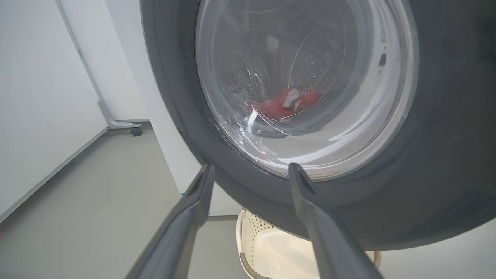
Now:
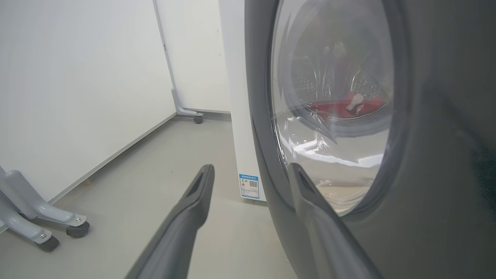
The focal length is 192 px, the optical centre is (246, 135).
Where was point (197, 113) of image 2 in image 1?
[133, 124]
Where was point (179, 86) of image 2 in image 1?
[107, 96]
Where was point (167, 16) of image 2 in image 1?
[71, 16]
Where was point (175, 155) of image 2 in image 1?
[109, 179]
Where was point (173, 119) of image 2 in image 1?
[106, 135]
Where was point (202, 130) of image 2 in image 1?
[141, 143]
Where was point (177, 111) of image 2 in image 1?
[109, 125]
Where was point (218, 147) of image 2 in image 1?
[160, 161]
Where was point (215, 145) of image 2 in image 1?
[157, 159]
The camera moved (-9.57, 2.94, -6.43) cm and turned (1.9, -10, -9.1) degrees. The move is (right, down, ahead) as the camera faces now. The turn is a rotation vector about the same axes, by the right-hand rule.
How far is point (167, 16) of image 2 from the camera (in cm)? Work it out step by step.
Match in image 1: (71, 16)
Lens distortion: too large to triangulate
Depth by eye ≈ 91.6 cm
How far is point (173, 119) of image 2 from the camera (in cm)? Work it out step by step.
Match in image 1: (106, 135)
Lens distortion: small
With the camera's turn undone = (106, 135) rotated by (-1.9, 10, 9.1) degrees = (153, 124)
Shift in x = 153 - 173 = -20 px
Pixels from centre = 153 - 246 = -93 px
Depth = (focal length × move right - pixels from centre × move ahead) / shift = (192 × (-9.57) - (-93) × (-6.43)) / (-20) = (-1837.44 - 597.99) / (-20) = -2435.43 / (-20) = 121.8 cm
